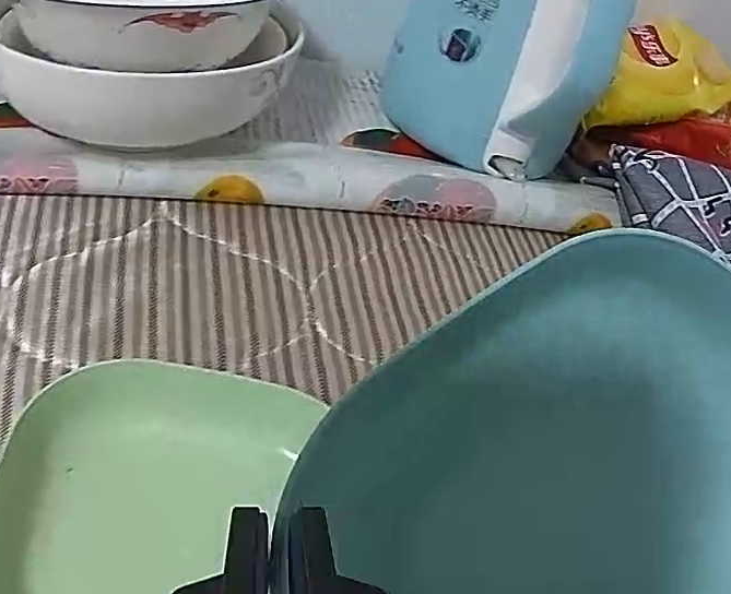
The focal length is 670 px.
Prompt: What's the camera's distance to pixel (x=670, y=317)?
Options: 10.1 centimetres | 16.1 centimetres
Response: 16.1 centimetres

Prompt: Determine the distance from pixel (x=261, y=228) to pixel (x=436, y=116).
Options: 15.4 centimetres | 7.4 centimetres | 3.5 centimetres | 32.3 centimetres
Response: 15.4 centimetres

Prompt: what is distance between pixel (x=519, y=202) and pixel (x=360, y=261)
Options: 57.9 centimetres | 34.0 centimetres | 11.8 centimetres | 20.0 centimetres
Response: 11.8 centimetres

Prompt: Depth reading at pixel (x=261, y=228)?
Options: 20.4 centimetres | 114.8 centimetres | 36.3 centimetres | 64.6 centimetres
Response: 36.3 centimetres

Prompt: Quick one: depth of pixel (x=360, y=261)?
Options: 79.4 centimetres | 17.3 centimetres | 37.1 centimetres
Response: 37.1 centimetres

